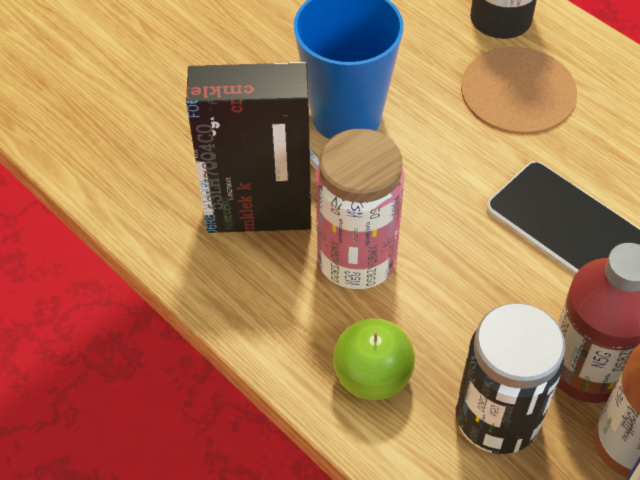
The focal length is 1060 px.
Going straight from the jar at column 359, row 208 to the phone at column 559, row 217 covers 21 cm.
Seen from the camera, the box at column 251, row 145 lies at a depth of 79 cm.
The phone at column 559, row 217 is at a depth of 88 cm.
